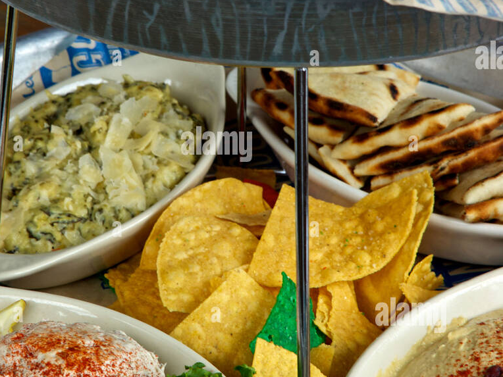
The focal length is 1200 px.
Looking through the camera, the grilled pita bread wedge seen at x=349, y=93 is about 31.1 inches away.
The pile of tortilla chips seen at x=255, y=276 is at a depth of 28.5 inches.
